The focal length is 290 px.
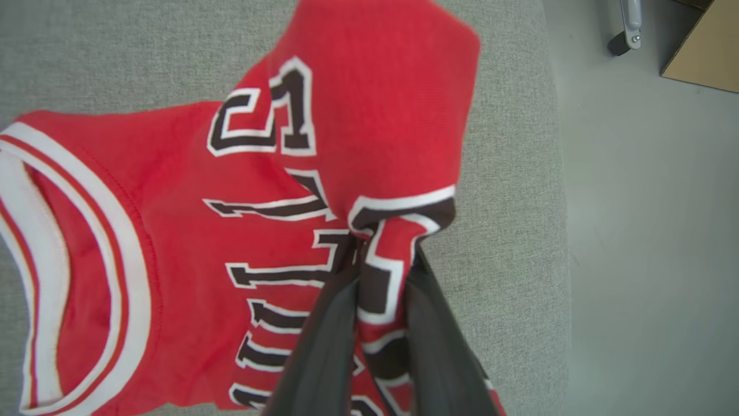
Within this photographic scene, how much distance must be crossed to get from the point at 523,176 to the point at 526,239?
48mm

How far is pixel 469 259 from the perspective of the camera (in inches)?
8.29

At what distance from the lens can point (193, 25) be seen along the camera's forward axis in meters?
0.170

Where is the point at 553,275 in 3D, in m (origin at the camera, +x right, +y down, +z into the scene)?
(0.147, 0.056, 0.228)

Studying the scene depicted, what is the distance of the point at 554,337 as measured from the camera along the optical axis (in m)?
0.228

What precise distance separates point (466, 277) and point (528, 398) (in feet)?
0.370

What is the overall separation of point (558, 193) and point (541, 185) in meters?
0.019

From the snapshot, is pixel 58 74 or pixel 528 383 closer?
pixel 58 74

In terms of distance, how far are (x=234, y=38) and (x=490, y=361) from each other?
28.4 centimetres

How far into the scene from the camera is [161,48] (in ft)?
0.545

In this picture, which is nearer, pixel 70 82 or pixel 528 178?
pixel 70 82

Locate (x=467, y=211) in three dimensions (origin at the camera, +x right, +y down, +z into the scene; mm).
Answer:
(71, 4, 210)

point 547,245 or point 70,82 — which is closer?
point 70,82

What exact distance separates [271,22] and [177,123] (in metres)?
0.084

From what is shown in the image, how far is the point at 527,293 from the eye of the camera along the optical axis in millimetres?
220

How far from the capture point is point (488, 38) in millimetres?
210

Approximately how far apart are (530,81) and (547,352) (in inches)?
8.50

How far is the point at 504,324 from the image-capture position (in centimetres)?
21.5

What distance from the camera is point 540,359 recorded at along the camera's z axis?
223 mm

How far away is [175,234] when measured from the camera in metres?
0.150

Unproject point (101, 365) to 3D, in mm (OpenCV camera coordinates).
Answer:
(-144, 85, 145)
